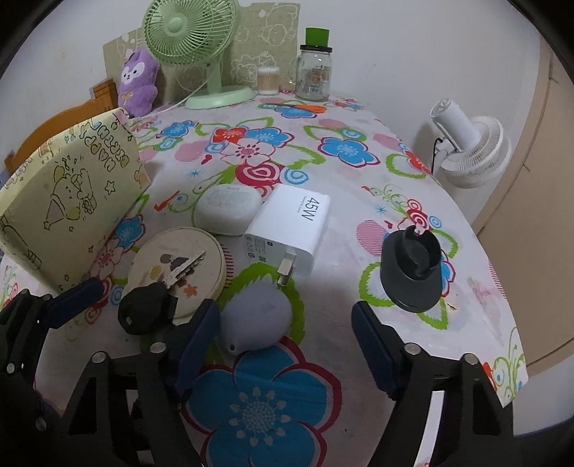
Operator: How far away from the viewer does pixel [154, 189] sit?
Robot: 20.2 centimetres
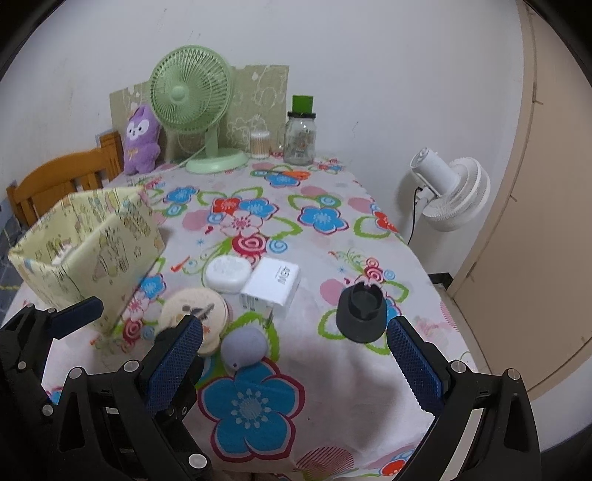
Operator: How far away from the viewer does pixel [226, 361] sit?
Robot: 17.4 centimetres
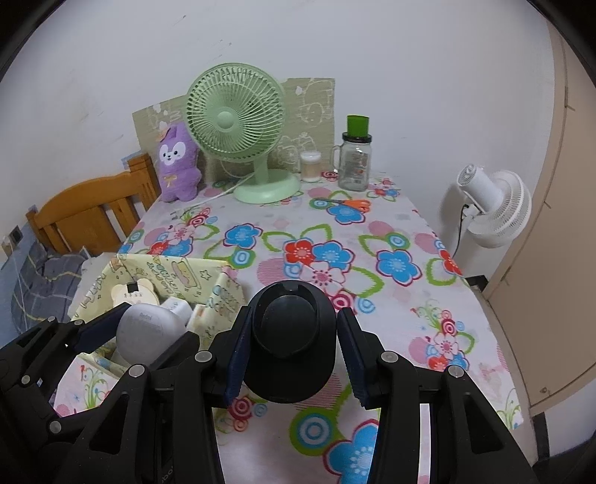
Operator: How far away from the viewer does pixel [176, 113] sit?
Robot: 49.4 centimetres
